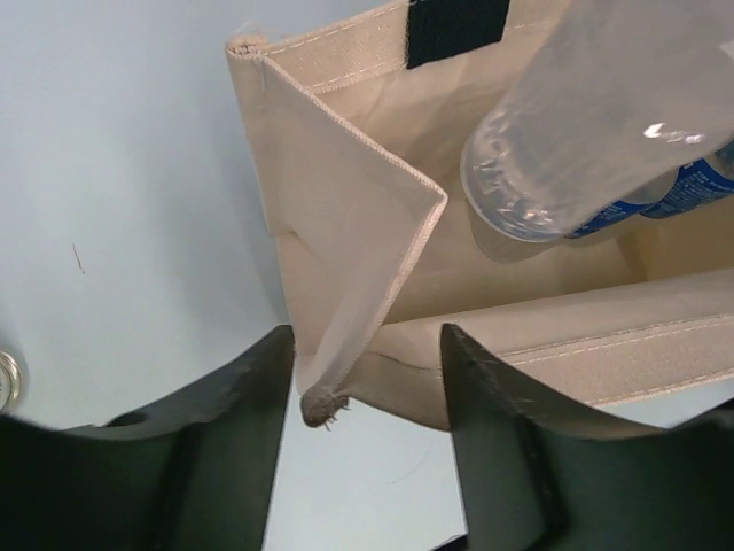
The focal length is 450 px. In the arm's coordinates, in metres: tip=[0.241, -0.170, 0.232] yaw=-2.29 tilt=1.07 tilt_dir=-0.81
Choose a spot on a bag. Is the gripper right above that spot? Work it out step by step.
Bag: at (640, 289)
Where the gripper would land: (365, 332)
Gap right in the image ~ 0.135 m
Gap up in the image ~ 0.021 m
Image right, in the arm's axes = (cos(yaw), sin(yaw)) = (cos(-2.29), sin(-2.29)) = (-0.659, -0.752)
Image up, in the arm's axes = (-sin(yaw), cos(yaw)) = (0.752, -0.659)
Move = gap right * image right + gap up * image up = 0.135 * (-0.659, -0.752) + 0.021 * (0.752, -0.659) = (-0.073, -0.115) m
Target = tip + move = (0.241, -0.170) + (-0.073, -0.115) = (0.168, -0.285) m
Distance to move = sqrt((-0.073)**2 + (-0.115)**2) = 0.136 m
Lined up (within 0.02 m)? 0.136 >= 0.02, so no
